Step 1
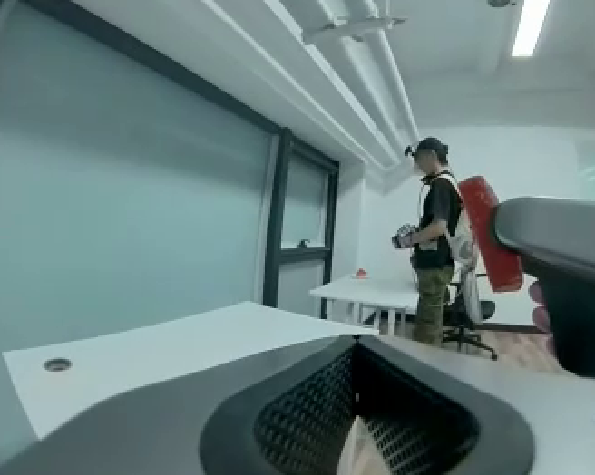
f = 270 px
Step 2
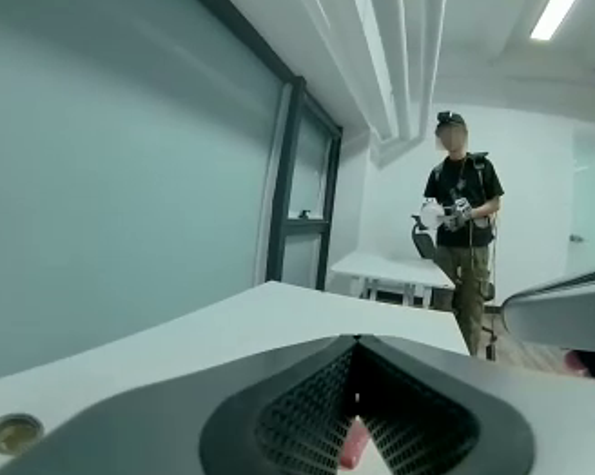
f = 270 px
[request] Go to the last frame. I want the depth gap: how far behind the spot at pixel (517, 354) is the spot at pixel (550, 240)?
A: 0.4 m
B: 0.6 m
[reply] A
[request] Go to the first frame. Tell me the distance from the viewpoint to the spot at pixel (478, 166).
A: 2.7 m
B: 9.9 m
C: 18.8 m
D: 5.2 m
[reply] A
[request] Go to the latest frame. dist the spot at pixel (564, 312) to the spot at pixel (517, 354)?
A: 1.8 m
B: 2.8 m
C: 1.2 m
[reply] B
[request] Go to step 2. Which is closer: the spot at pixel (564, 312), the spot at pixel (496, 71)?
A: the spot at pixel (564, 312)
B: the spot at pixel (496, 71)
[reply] A
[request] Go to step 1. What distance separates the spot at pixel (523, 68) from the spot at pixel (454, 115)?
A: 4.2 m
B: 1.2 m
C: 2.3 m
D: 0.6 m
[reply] B
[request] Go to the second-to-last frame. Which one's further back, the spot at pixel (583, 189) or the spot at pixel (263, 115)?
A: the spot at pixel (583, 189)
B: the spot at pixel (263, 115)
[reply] A
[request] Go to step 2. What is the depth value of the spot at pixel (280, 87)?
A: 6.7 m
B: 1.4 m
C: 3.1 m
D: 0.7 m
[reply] B
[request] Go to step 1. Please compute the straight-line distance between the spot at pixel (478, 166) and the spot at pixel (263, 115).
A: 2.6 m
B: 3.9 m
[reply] A
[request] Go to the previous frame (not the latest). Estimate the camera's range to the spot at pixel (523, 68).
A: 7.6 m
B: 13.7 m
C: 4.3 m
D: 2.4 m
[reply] D
